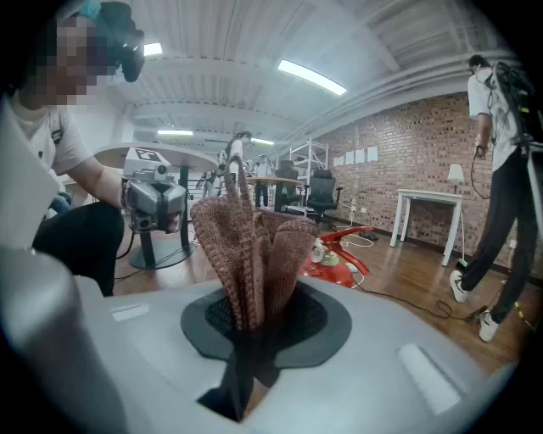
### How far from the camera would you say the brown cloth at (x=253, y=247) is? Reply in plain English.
The brown cloth at (x=253, y=247) has a depth from the camera of 7.3 cm.

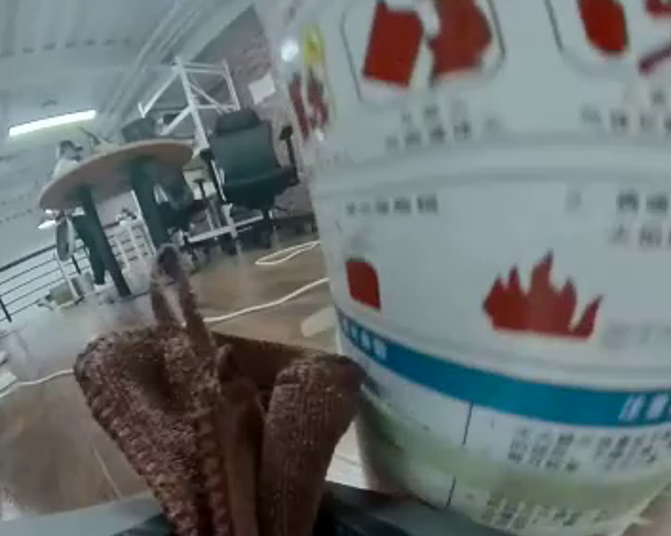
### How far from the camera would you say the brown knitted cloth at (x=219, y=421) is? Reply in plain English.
The brown knitted cloth at (x=219, y=421) has a depth from the camera of 6.1 cm.

